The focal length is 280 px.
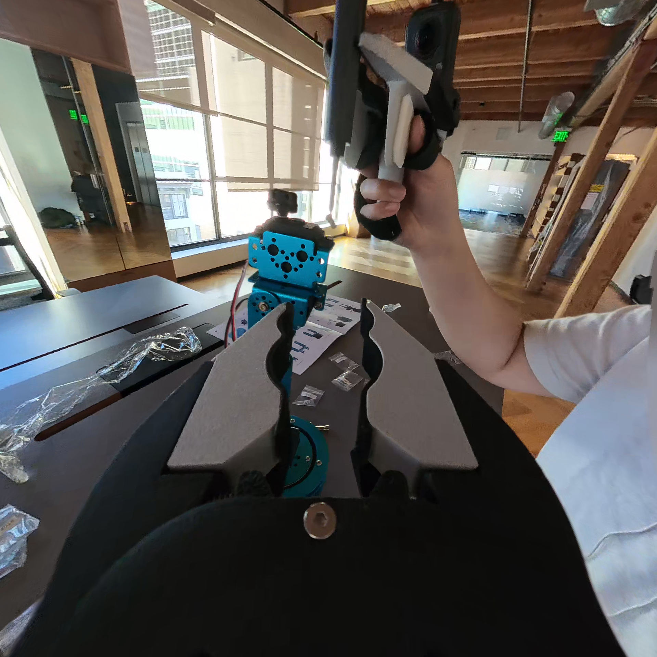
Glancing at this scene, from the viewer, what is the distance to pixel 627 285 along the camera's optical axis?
3871 millimetres

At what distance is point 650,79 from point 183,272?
7.645 meters

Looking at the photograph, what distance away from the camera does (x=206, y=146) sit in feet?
11.885

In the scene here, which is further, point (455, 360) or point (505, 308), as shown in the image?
point (455, 360)

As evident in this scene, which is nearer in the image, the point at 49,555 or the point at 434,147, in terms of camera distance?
the point at 434,147

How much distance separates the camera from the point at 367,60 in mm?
158

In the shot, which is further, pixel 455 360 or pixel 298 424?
pixel 455 360

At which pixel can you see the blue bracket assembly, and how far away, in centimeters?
(288, 265), 19.9 centimeters

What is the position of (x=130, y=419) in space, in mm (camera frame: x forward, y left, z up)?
(444, 319, -146)

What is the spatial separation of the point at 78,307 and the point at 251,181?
12.014ft

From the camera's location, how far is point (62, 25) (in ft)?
6.710

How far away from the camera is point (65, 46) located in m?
2.100

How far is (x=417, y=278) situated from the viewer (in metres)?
4.489

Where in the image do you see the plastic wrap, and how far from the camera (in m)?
(106, 370), 0.527 m

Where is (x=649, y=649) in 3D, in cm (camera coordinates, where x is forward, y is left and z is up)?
(18.2, -21.2, -21.2)

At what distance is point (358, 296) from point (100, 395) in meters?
0.735

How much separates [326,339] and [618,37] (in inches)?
251.90

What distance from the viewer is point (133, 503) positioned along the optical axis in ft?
0.185

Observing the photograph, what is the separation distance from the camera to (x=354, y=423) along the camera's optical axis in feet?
1.552
